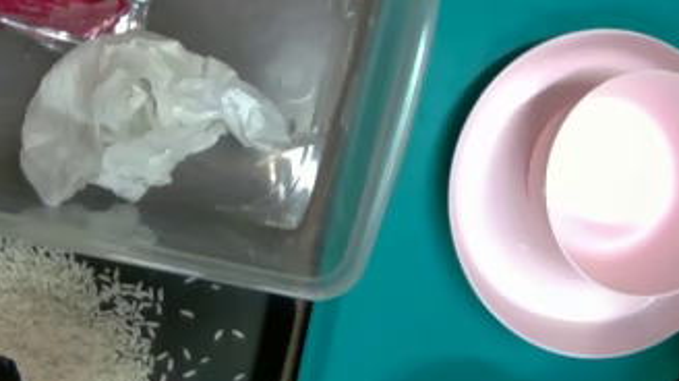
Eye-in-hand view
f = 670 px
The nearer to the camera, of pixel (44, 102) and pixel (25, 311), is pixel (44, 102).
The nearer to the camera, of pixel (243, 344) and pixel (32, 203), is pixel (32, 203).
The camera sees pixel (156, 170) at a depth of 0.336 metres.
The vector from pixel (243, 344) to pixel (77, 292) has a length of 0.091 metres.
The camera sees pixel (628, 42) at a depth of 0.375 metres.
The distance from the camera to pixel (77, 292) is 0.356 metres.
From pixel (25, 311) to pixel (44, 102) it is 0.117 metres.
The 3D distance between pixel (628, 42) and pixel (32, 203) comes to 0.327 metres.
